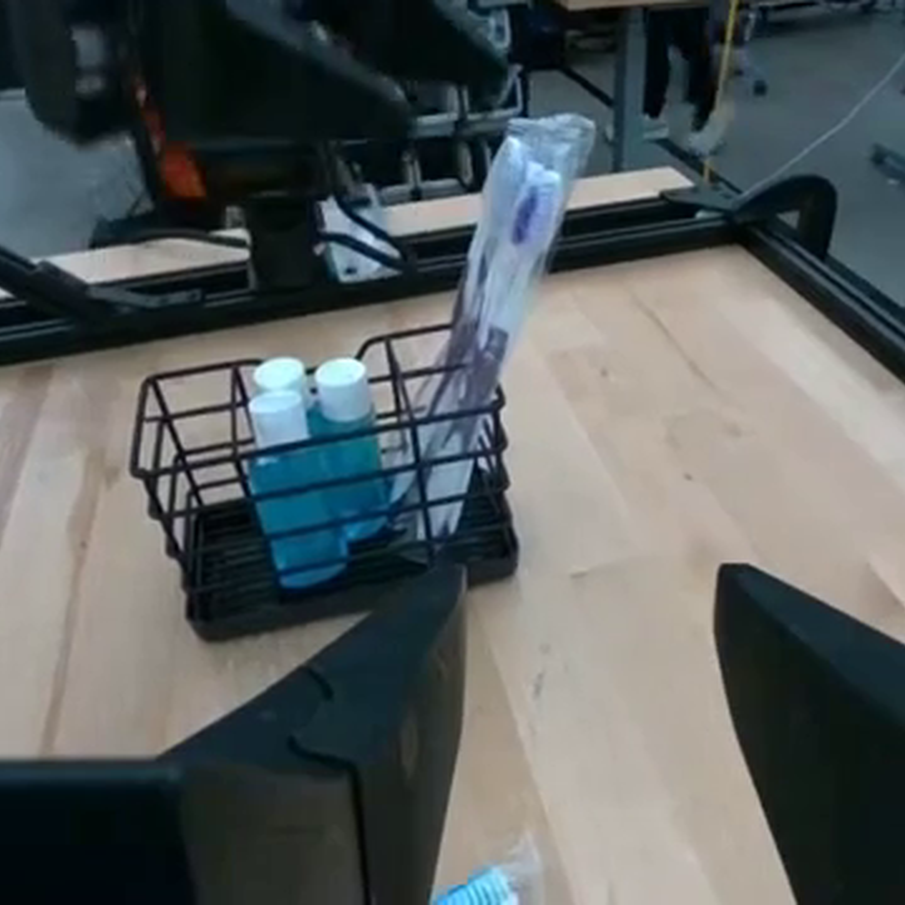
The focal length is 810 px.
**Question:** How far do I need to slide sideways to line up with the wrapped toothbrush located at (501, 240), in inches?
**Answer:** left 0.6 inches

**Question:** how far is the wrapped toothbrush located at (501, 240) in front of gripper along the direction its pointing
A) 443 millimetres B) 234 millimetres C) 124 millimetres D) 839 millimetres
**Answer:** B

